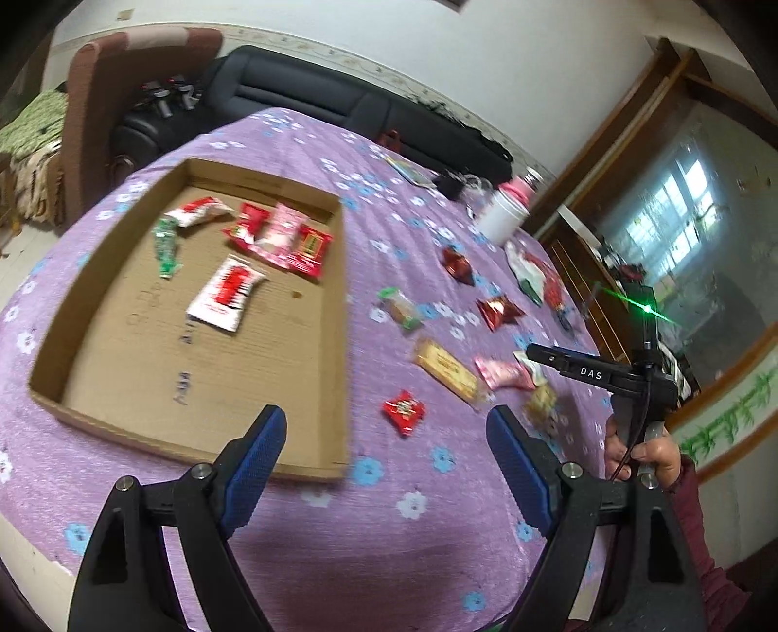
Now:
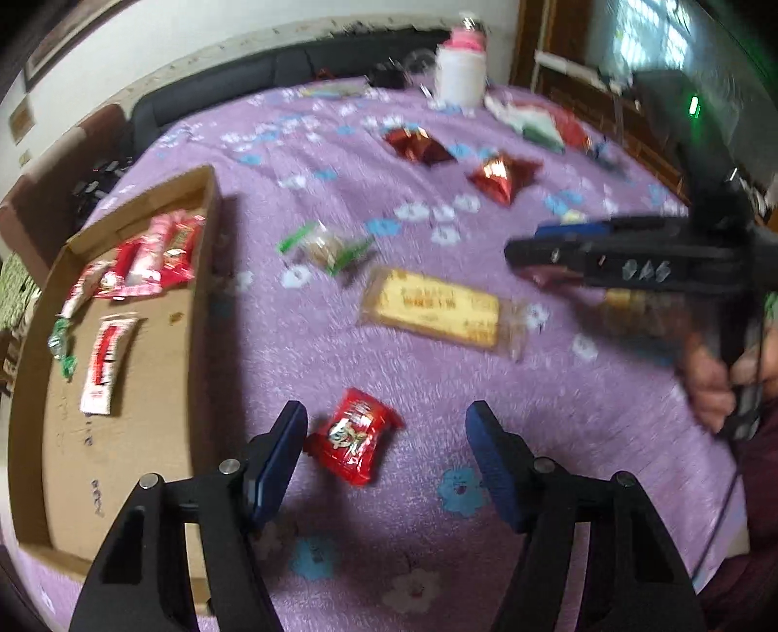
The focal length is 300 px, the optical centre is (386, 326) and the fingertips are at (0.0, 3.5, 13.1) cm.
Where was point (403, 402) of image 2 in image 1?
[424, 407]
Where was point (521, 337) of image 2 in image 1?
[483, 401]
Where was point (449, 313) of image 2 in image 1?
[455, 375]
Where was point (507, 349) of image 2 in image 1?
[474, 404]
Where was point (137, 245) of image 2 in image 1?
[268, 217]
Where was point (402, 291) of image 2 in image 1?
[437, 354]
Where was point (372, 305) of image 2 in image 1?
[422, 354]
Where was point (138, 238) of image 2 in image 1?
[266, 211]
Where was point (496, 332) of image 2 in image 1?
[473, 393]
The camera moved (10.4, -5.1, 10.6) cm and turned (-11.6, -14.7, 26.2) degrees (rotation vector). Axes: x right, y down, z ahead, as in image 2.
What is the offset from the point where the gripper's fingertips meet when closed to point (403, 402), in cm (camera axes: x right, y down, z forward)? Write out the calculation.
Match in image 1: (424, 407)
Lens distortion: small
With the camera's turn undone = (424, 407) rotated by (11.6, 14.7, -26.2) degrees = (523, 306)
Parallax in x = 523 - 403 = 120 px
Pixels from centre = 523 - 386 = 137 px
Depth = (focal length * move right - pixels from centre * move ahead) / parallax = (300 * 10.4 - 137 * 10.6) / 120 = (3120 - 1452.2) / 120 = 1667.8 / 120 = 13.9 cm
Right of the camera = (x - centre x) * depth / focal length = (403 - 386) * 13.9 / 300 = 0.8 cm
Down from the camera = (y - centre y) * depth / focal length = (402 - 326) * 13.9 / 300 = 3.5 cm
Offset = (right, down, depth) - fingertips = (0.8, 3.5, 13.9) - (0.0, 3.5, 13.1) = (0.8, 0.0, 0.8) cm
Between the fingers? maybe
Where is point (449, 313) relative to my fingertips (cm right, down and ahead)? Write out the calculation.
Match in image 1: (455, 375)
Lens distortion: small
With the camera's turn undone = (455, 375) rotated by (11.6, 14.7, -26.2) degrees = (543, 260)
Parallax in x = 543 - 449 = 94 px
Pixels from centre = 543 - 386 = 157 px
Depth = (focal length * move right - pixels from centre * move ahead) / parallax = (300 * 10.4 - 157 * 10.6) / 94 = (3120 - 1664.2) / 94 = 1455.8 / 94 = 15.5 cm
Right of the camera = (x - centre x) * depth / focal length = (449 - 386) * 15.5 / 300 = 3.3 cm
Down from the camera = (y - centre y) * depth / focal length = (313 - 326) * 15.5 / 300 = -0.7 cm
Offset = (right, down, depth) - fingertips = (3.3, -0.7, 15.5) - (0.0, 3.5, 13.1) = (3.3, -4.2, 2.4) cm
Between the fingers? no
